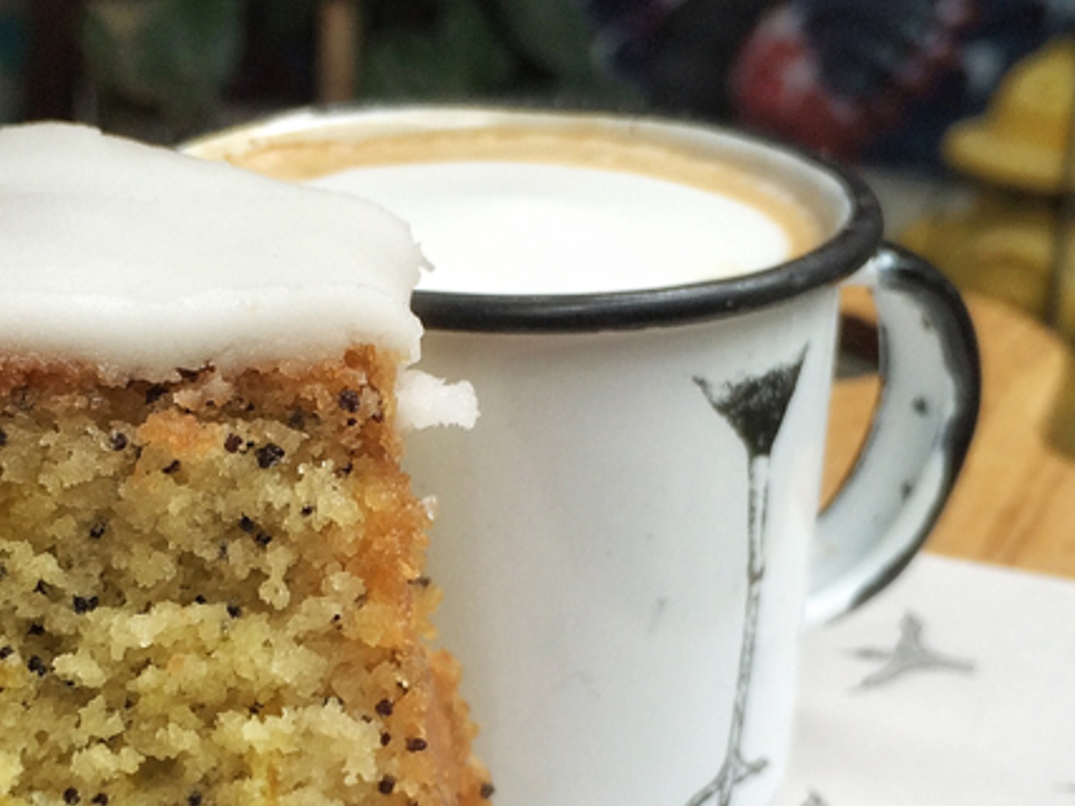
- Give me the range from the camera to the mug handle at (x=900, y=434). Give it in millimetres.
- Around 303 millimetres.
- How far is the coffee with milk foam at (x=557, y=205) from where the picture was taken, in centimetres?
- About 27.6 centimetres.
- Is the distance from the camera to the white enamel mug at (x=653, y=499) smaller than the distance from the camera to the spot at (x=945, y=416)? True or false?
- True
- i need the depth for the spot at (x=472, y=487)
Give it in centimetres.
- 25.5 centimetres.
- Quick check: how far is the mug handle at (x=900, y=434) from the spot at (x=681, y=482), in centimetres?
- ~5.6 centimetres
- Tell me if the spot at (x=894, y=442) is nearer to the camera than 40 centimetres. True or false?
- True
